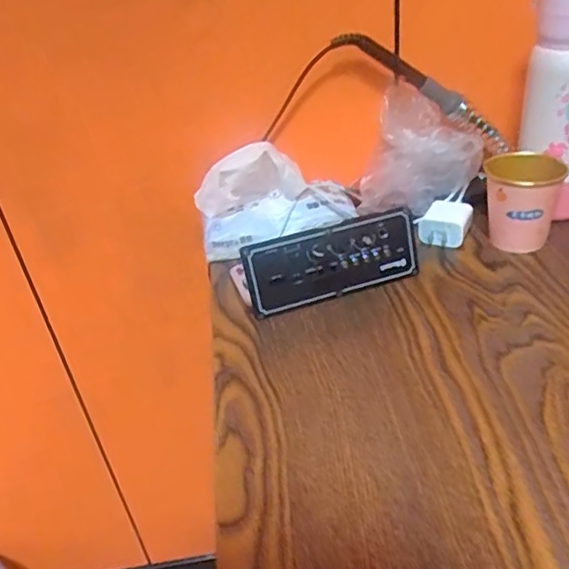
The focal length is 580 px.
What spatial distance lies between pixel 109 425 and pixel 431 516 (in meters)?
0.758

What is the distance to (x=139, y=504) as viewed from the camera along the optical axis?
1.023m

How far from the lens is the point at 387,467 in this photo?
354 mm

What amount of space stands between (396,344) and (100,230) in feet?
1.322

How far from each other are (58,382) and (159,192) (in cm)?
45.7

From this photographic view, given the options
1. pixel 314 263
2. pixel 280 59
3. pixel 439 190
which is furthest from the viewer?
pixel 280 59

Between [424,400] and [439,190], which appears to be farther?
[439,190]

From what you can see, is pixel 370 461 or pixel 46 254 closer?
pixel 370 461

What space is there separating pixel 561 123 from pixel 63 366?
77.6cm

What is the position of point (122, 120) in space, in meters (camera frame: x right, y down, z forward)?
(-0.130, -0.131, 0.466)

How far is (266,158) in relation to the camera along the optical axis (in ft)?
1.686

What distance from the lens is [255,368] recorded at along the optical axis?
44.1 centimetres

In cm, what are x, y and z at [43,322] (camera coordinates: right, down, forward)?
(-35.9, 5.7, 86.6)

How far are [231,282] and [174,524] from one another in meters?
0.690

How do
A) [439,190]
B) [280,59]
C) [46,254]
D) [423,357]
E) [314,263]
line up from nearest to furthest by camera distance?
1. [423,357]
2. [314,263]
3. [439,190]
4. [280,59]
5. [46,254]

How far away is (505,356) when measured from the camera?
1.360 feet

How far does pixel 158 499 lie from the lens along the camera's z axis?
102.2 cm

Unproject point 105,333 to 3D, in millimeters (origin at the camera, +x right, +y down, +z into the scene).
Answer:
(-264, 73, 857)

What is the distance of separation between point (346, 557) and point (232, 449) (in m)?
0.103

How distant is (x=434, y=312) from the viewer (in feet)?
1.513

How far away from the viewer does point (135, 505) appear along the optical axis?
1.026 m

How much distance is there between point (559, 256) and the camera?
1.679 ft

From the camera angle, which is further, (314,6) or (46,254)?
(46,254)
